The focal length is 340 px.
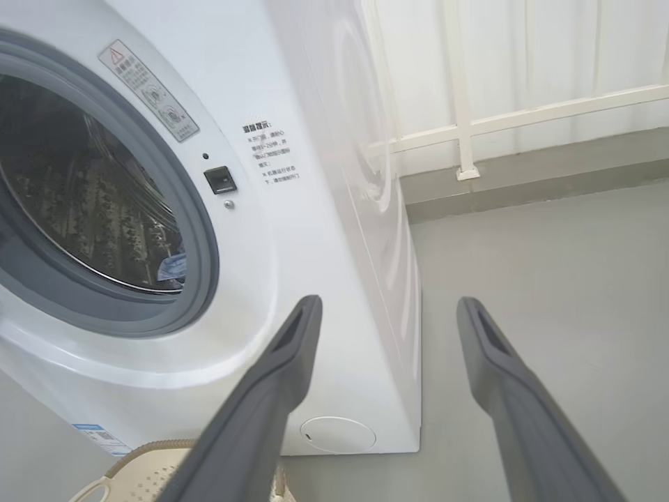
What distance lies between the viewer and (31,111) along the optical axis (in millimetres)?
465

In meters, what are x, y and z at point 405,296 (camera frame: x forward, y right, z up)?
(0.506, 0.107, -0.069)

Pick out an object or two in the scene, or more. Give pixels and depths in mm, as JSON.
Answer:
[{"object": "white railing", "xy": [559, 104], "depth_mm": 855}]

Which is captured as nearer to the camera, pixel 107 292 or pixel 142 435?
pixel 107 292

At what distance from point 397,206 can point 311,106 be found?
0.357 m

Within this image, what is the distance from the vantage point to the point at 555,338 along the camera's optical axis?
535 mm

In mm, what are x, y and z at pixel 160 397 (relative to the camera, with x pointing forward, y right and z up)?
(473, -228, -192)

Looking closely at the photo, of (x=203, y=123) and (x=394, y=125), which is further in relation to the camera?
(x=394, y=125)

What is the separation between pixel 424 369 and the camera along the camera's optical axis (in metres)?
0.574

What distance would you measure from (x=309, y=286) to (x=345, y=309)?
1.64 inches

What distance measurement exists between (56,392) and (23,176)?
1.007 feet

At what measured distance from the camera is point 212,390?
1.451 feet

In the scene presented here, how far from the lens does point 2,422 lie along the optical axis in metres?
0.849

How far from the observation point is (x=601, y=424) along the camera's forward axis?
400 mm

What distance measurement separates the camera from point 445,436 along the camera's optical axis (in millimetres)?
466

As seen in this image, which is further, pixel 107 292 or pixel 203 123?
pixel 107 292

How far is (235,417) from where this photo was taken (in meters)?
0.063

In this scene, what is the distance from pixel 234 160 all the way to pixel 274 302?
137mm
